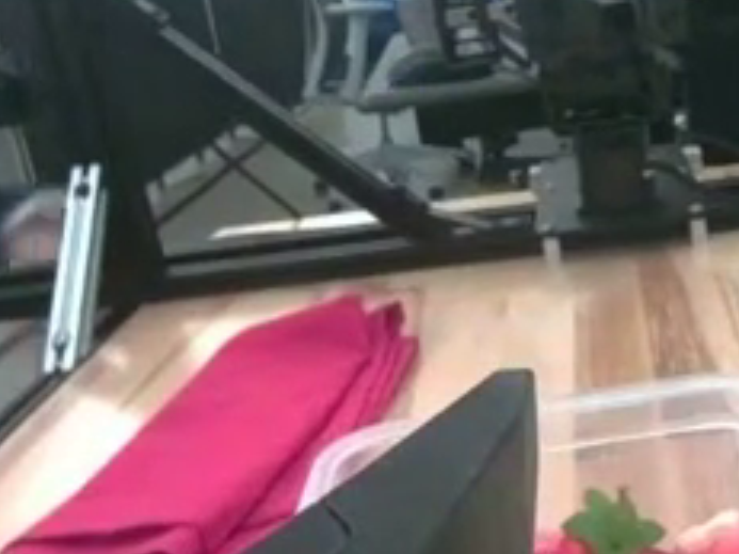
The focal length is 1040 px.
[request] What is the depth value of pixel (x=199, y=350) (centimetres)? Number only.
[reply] 71.6
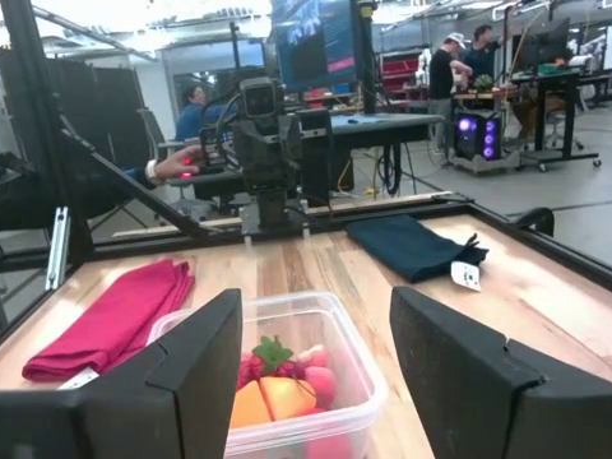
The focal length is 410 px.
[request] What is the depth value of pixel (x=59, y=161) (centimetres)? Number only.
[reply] 66.9
